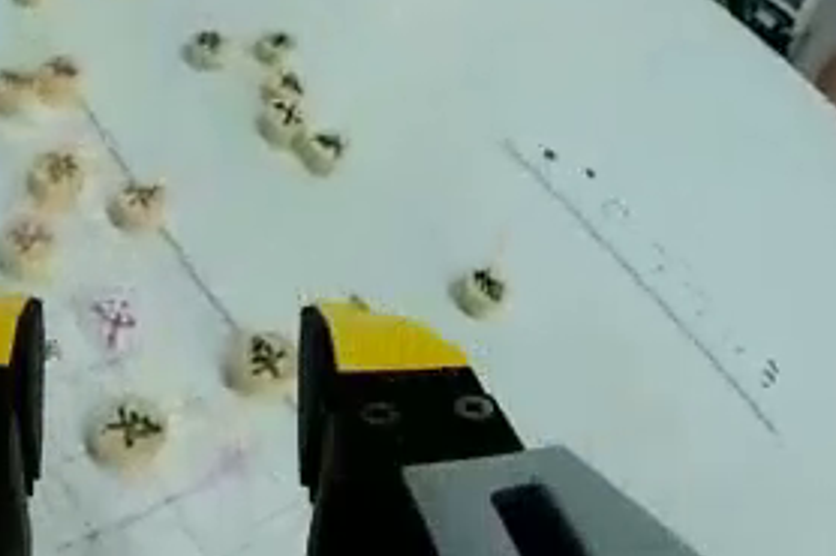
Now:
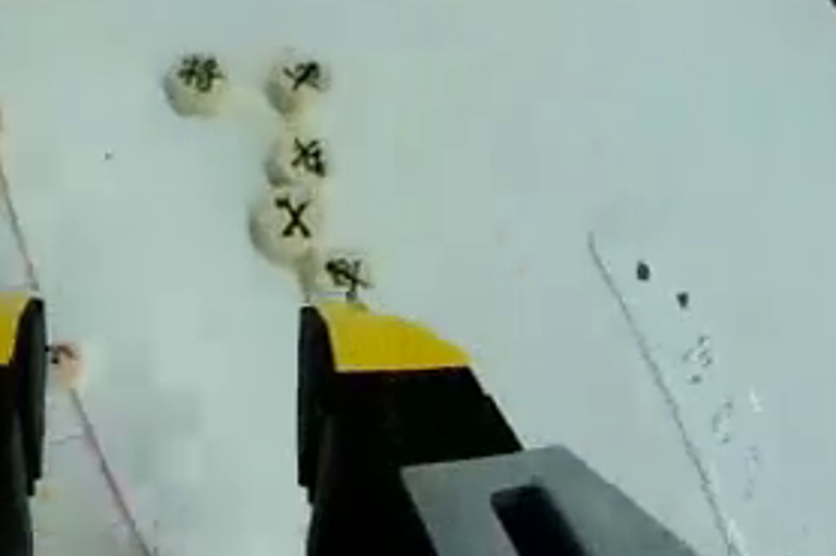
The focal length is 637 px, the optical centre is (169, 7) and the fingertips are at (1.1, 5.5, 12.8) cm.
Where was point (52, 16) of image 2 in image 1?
[97, 16]
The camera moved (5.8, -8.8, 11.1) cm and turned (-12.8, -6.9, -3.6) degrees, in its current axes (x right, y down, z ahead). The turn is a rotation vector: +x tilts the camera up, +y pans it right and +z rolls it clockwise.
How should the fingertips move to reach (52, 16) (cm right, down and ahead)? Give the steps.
Match in image 1: (97, 16)
Lens distortion: small
Without the rotation = (97, 16) rotated by (12.8, 6.9, 3.6) degrees = (178, -130)
Shift in y = -130 - 16 = -146 px
Pixels from centre = -130 - 7 = -137 px
Depth = (focal length * move down - pixels from centre * move ahead) / shift = (637 * (-8.8) - (-137) * 11.1) / (-146) = (-5605.6 - (-1520.7)) / (-146) = -4084.9 / (-146) = 28.0 cm
Right of the camera = (x - centre x) * depth / focal length = (52 - 169) * 28.0 / 637 = -5.1 cm
Down from the camera = (y - centre y) * depth / focal length = (16 - 7) * 28.0 / 637 = 0.4 cm
Offset = (right, down, depth) - fingertips = (-5.1, 0.4, 28.0) - (1.1, 5.5, 12.8) = (-6.2, -5.1, 15.2) cm
If I closed now, would that point be between the fingertips? no
